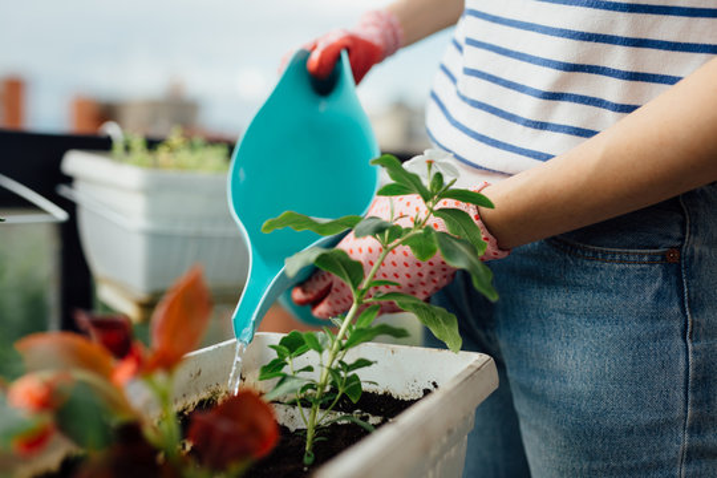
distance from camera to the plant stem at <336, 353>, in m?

about 0.701 m

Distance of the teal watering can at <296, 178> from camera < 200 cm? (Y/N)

Y

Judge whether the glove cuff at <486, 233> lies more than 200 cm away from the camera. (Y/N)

N

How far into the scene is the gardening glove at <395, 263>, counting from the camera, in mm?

about 877 mm

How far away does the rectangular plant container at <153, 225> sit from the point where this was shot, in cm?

about 144.4 cm

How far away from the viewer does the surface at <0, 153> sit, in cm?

about 144.1 cm

